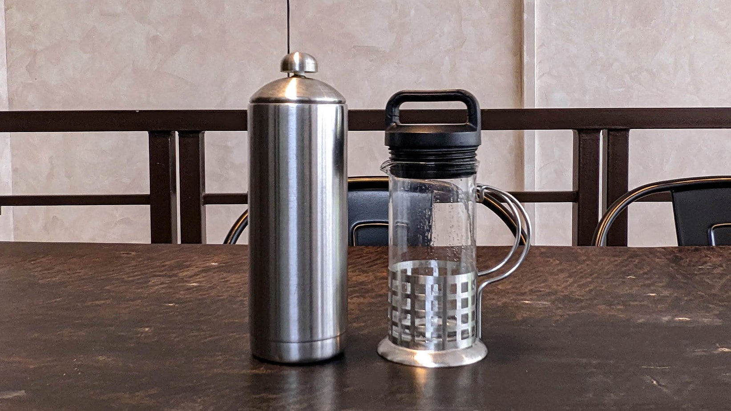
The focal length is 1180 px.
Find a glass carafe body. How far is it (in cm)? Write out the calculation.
Location: (432, 262)
Opposite edges: (429, 180), (435, 349)
Apparent span = sqrt((435 - 429)^2 + (349 - 180)^2) = 169 px
True span: about 14.5 cm
Distance from the camera = focal length * true span / apparent span = 1180 * 14.5 / 169 = 101.2 cm
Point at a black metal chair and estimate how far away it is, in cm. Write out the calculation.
Location: (375, 213)
Opposite edges: (235, 222), (509, 209)
Apparent span = sqrt((509 - 235)^2 + (222 - 209)^2) = 274 px
True span: about 41.6 cm
Distance from the camera = focal length * true span / apparent span = 1180 * 41.6 / 274 = 179.2 cm
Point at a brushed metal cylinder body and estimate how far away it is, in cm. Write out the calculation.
Location: (296, 230)
Opposite edges: (296, 361), (299, 80)
Apparent span = sqrt((299 - 296)^2 + (361 - 80)^2) = 281 px
True span: about 22.4 cm
Distance from the camera = focal length * true span / apparent span = 1180 * 22.4 / 281 = 94.1 cm
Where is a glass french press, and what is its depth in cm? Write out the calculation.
Location: (437, 237)
Opposite edges: (437, 366), (439, 90)
Apparent span = sqrt((439 - 437)^2 + (366 - 90)^2) = 276 px
True span: about 22.9 cm
Distance from the camera = focal length * true span / apparent span = 1180 * 22.9 / 276 = 97.9 cm
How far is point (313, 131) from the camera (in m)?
0.93
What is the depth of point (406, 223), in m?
1.02
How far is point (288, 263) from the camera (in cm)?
93.9
